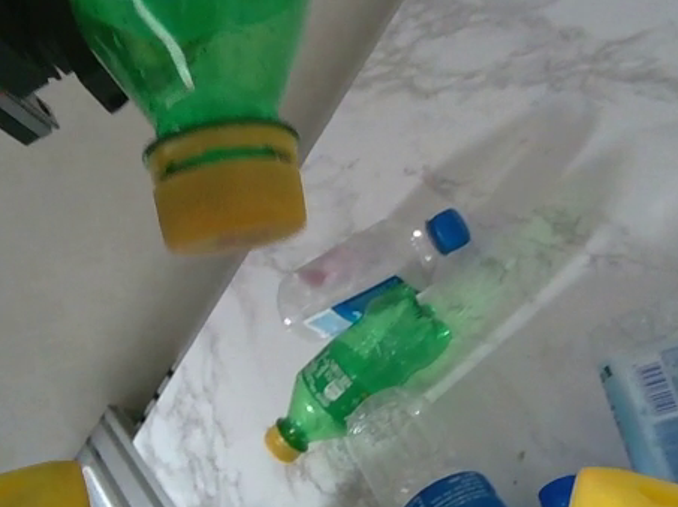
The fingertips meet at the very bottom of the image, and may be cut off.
Q: Should the TCP slide left or right to align with the green bottle @ (397, 338)?
A: Right
Q: Along the approach vector, what's the offset from the TCP to the green bottle @ (397, 338)? Report lengths in inches.
A: 11.2in
